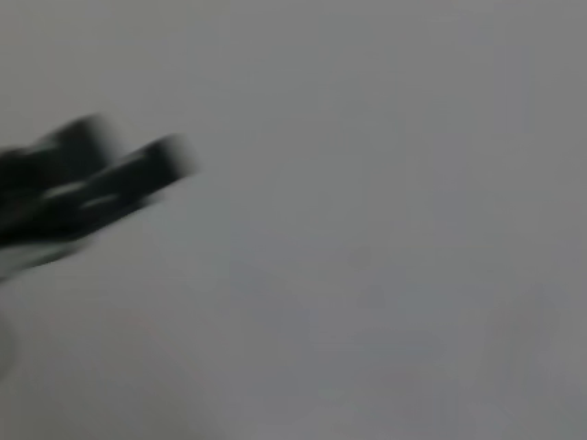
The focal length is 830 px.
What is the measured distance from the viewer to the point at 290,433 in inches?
29.05

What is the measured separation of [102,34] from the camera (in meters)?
0.69

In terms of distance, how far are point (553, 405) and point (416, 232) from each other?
12.9 centimetres

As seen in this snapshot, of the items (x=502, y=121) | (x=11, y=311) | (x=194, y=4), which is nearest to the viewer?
(x=502, y=121)

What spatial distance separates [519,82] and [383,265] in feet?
0.59

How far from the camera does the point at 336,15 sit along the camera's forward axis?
19.30 inches

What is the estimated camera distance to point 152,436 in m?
0.94

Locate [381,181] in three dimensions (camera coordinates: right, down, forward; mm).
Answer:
(56, -24, 518)

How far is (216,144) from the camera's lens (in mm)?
638

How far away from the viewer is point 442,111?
0.46 meters

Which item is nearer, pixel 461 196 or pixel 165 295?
pixel 461 196

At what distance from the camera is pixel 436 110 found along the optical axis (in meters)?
0.46

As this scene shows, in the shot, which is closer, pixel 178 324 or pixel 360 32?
pixel 360 32

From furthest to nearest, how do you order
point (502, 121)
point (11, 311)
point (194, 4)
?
point (11, 311) > point (194, 4) > point (502, 121)

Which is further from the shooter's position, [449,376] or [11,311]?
[11,311]

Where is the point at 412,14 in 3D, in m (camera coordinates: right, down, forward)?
(0.064, -0.112, 0.446)

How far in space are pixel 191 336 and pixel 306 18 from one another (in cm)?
38.1

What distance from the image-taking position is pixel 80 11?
702mm

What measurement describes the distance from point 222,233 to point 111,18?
7.64 inches

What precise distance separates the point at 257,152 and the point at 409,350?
7.00 inches

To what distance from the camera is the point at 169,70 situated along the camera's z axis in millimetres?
641

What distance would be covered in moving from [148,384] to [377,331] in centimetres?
39.0

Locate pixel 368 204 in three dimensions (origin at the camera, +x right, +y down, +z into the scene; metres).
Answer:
(0.049, -0.010, 0.537)
